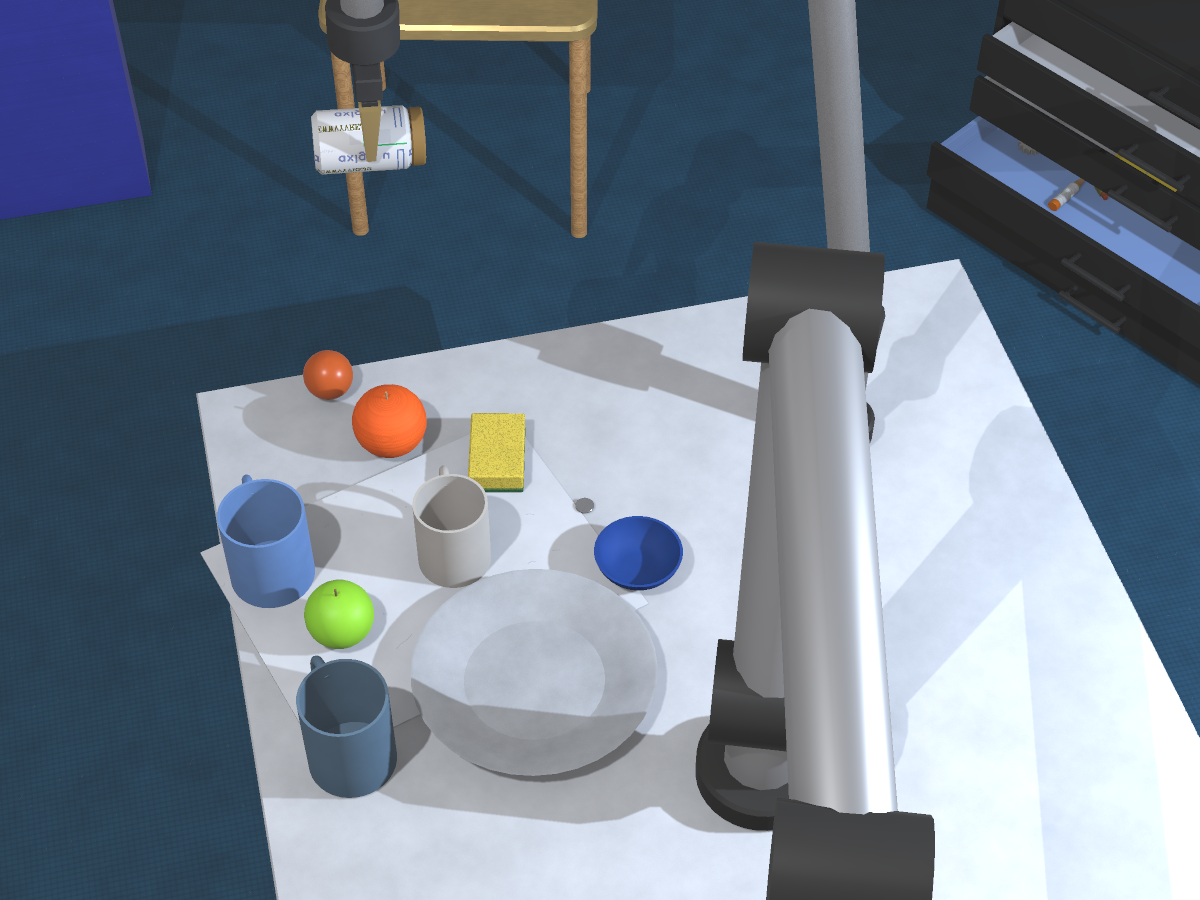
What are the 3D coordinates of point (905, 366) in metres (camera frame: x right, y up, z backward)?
(0.356, 0.097, -2.401)

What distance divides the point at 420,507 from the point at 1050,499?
694mm

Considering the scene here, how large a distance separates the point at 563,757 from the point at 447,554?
254 mm

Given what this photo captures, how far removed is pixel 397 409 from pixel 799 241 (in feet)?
4.81

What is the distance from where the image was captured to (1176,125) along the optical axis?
334.7cm

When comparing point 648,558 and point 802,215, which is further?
point 802,215

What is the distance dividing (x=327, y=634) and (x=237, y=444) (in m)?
0.32

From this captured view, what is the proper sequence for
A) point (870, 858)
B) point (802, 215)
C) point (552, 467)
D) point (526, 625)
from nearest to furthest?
point (870, 858), point (526, 625), point (552, 467), point (802, 215)

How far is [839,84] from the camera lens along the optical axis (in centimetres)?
193.3

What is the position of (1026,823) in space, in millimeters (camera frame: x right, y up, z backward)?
(417, -365, -2016)

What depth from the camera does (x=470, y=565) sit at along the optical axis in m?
2.17

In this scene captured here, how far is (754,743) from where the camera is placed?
1918 millimetres

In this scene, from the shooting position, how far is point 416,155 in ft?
7.13

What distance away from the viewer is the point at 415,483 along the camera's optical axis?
7.492ft

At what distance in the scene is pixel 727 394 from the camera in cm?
237.3

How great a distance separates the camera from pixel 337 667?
2.00 meters

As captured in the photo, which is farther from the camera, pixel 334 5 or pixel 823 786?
pixel 334 5
